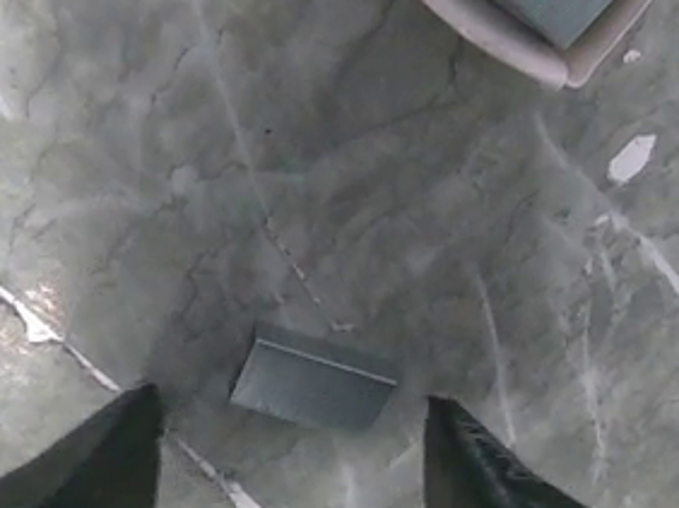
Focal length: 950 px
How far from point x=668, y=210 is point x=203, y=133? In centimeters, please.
roughly 7.1 centimeters
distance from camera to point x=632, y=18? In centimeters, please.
11.7 centimeters.
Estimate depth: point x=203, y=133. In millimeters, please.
132 millimeters or so.
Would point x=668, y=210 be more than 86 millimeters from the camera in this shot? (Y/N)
Y
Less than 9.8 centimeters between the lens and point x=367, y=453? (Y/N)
N
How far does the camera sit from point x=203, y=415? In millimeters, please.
Somewhere near 153 millimeters.
